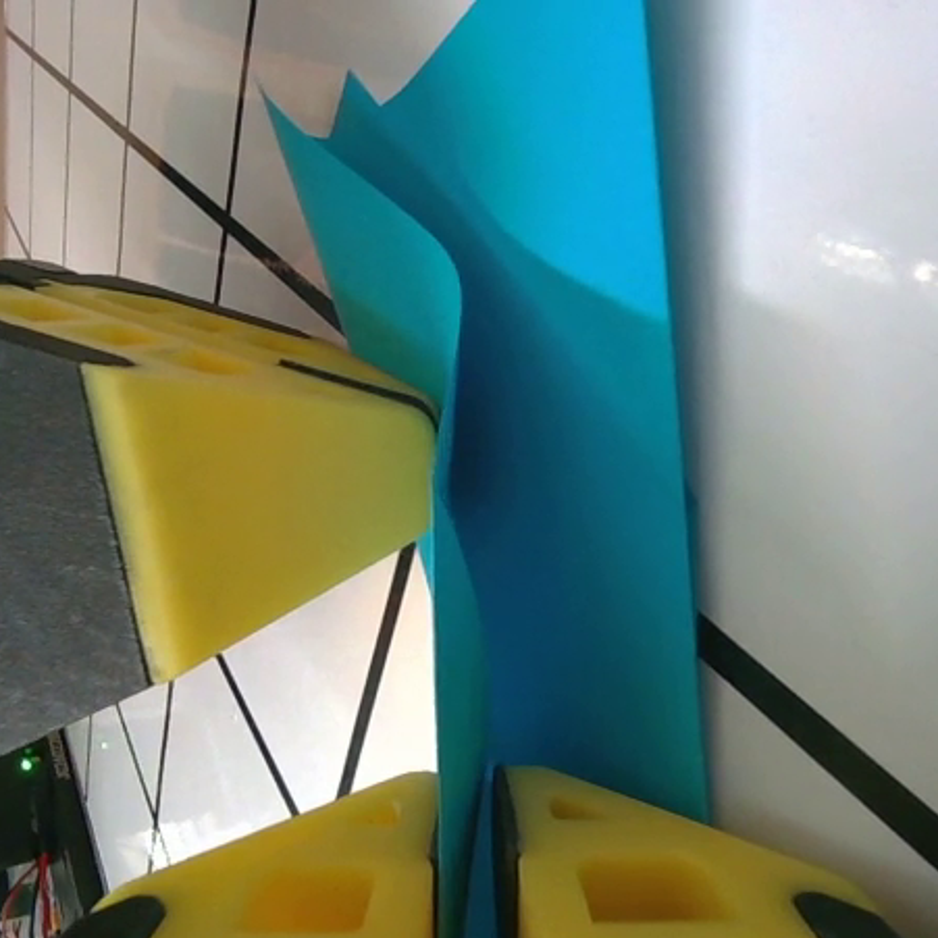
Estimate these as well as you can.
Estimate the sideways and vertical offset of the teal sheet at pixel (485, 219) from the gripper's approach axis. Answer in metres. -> right by 0.001, up by 0.059
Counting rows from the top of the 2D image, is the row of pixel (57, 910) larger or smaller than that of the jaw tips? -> larger
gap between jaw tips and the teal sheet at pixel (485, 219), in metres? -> 0.070
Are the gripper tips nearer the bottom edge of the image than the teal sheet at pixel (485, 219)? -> yes
